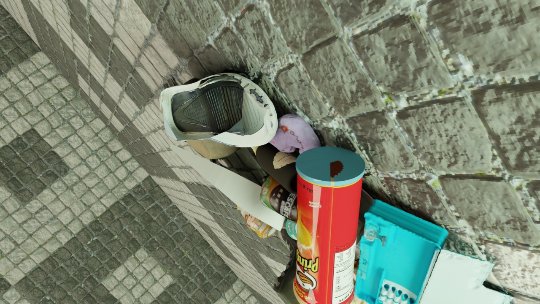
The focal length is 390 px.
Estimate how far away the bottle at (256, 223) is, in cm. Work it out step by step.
Edges: (236, 207), (275, 231)
Real size across the line of sight ≈ 11.2 cm
Apparent size = sqrt((275 - 236)^2 + (231 - 207)^2) = 46 px
Distance = focal length * real size / apparent size = 390 * 11.2 / 46 = 95.0 cm
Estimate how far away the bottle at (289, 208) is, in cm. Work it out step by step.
Edges: (263, 183), (368, 208)
Real size across the line of sight ≈ 16.6 cm
Apparent size = sqrt((368 - 263)^2 + (208 - 183)^2) = 108 px
Distance = focal length * real size / apparent size = 390 * 16.6 / 108 = 59.9 cm
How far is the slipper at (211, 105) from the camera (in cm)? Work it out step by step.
Edges: (160, 109), (275, 110)
Real size across the line of sight ≈ 17.7 cm
Apparent size = sqrt((275 - 160)^2 + (110 - 109)^2) = 115 px
Distance = focal length * real size / apparent size = 390 * 17.7 / 115 = 60.0 cm
